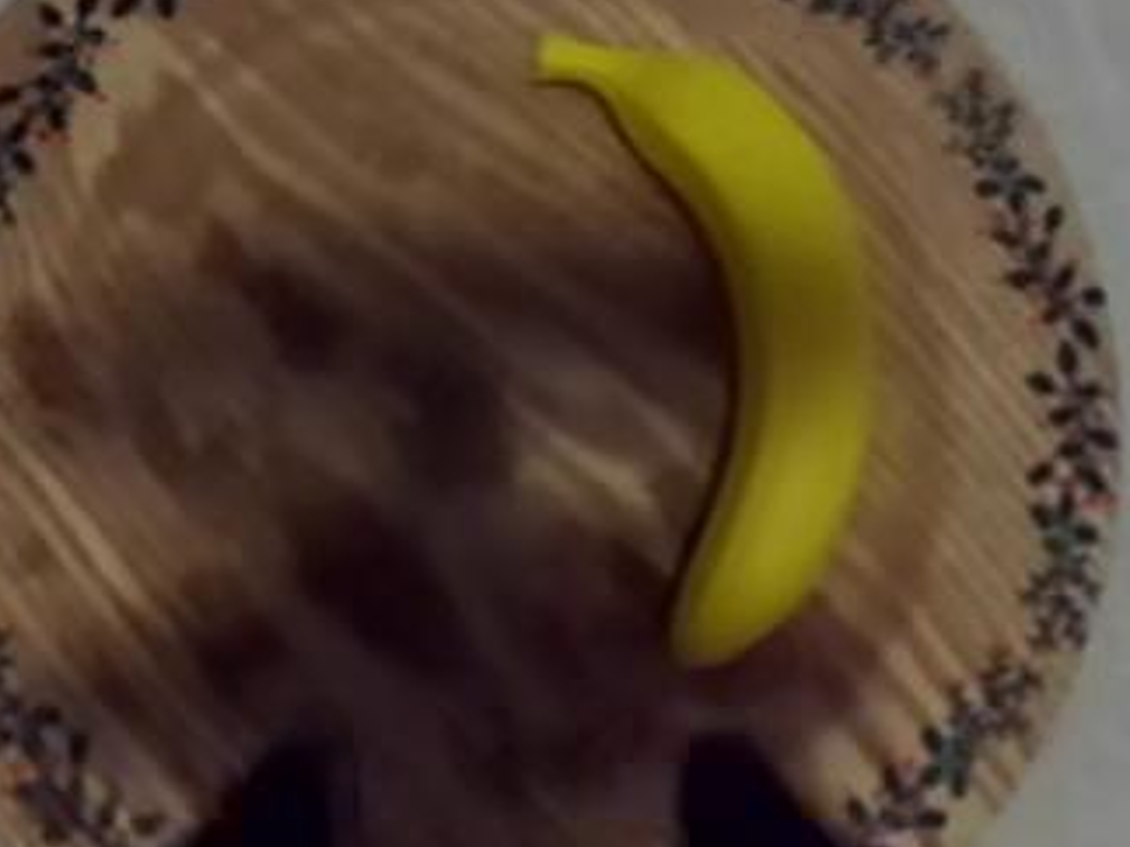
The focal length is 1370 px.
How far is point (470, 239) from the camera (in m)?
0.312
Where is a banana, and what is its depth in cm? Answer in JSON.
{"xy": [778, 337], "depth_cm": 28.6}
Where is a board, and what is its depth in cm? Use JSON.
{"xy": [323, 407], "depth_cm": 30.4}
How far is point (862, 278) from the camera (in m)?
0.289
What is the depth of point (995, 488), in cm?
31.4
